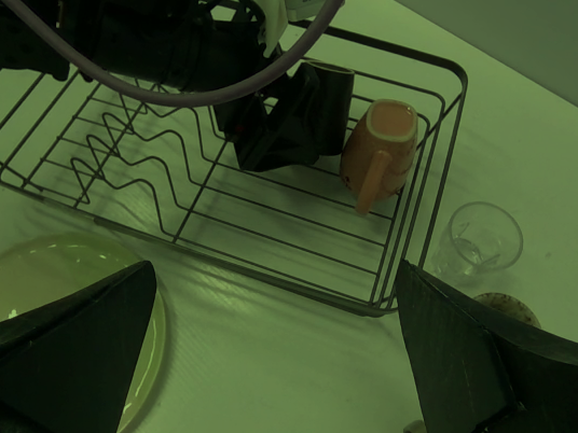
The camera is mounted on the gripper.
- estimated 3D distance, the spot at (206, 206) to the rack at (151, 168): 7.7 centimeters
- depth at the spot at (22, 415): 7.7 centimeters
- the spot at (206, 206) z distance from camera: 44.2 centimeters
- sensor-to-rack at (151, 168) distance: 45.8 centimeters
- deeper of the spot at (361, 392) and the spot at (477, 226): the spot at (477, 226)
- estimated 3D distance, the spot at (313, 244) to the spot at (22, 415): 35.8 centimeters
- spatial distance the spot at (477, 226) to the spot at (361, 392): 20.5 centimeters
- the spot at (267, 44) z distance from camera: 30.0 centimeters
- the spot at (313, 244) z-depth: 42.7 centimeters
